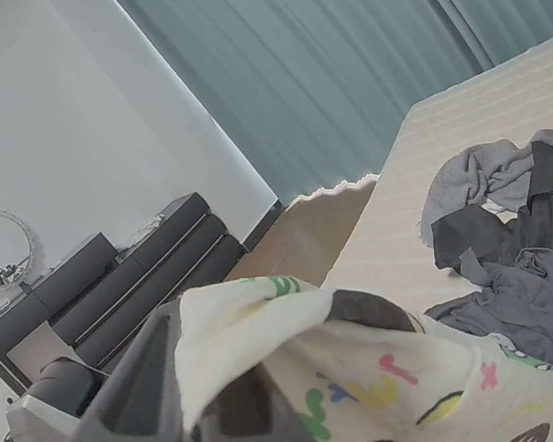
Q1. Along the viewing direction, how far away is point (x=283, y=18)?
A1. 5.0 ft

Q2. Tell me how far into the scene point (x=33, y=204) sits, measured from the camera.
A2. 5.8 ft

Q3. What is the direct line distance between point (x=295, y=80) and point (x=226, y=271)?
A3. 4.1 ft

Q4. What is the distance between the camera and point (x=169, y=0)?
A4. 5.6 ft

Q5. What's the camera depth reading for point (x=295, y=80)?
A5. 5.9 ft

